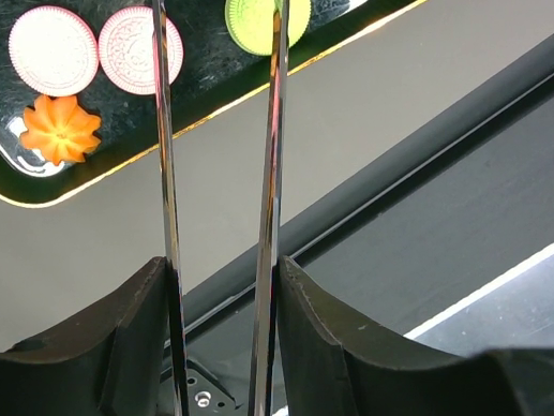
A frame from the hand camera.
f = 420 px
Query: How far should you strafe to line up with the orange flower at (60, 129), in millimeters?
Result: From here, 92 millimeters left.
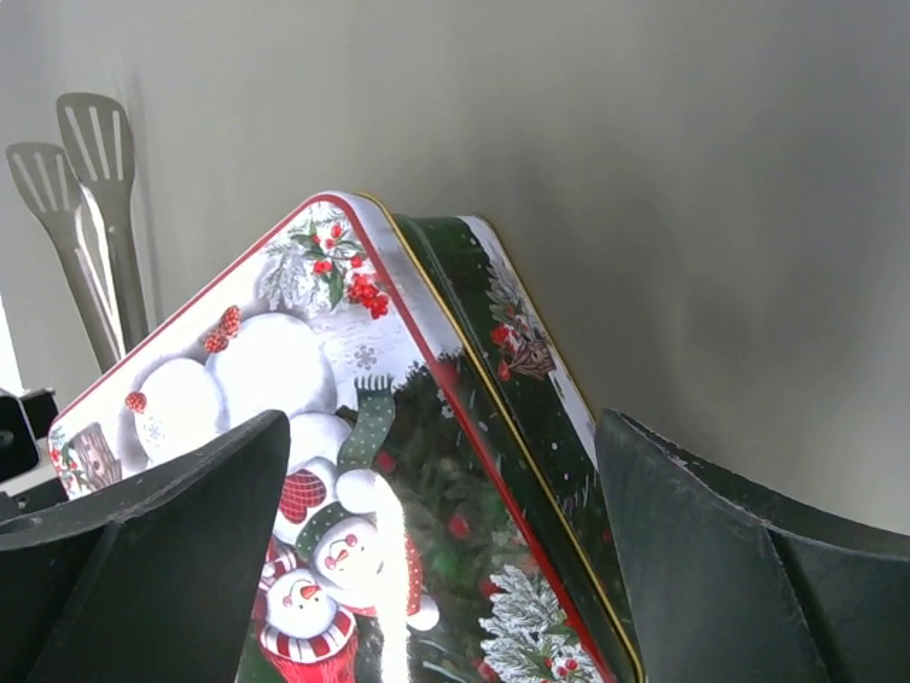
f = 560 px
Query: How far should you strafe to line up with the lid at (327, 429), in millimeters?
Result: From here, 31 millimeters left.
